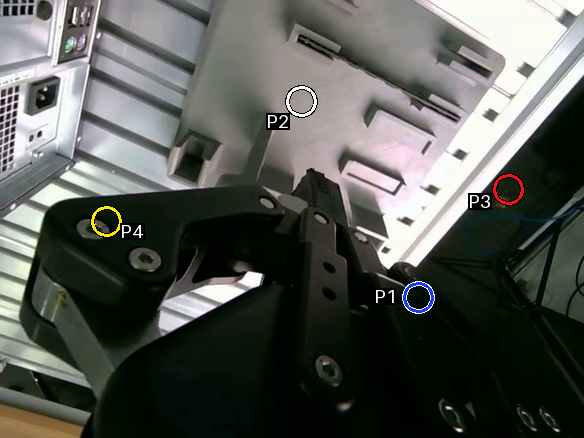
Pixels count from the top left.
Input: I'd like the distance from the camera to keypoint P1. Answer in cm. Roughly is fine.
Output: 11
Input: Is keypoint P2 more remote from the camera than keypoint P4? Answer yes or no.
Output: yes
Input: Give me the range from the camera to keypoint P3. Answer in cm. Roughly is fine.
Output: 120
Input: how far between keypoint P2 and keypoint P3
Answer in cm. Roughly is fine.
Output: 116
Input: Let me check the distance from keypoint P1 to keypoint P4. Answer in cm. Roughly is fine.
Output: 9
